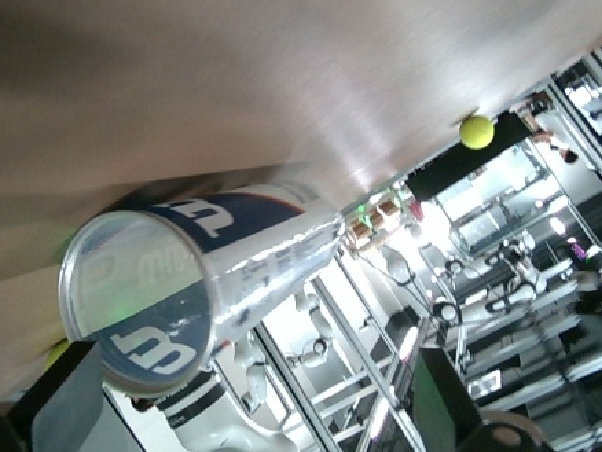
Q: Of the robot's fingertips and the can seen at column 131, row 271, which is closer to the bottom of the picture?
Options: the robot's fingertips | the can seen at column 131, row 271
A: the robot's fingertips
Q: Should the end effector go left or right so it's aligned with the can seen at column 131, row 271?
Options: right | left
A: left
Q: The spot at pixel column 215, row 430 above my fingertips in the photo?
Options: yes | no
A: no
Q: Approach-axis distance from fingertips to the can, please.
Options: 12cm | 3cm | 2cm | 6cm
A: 6cm
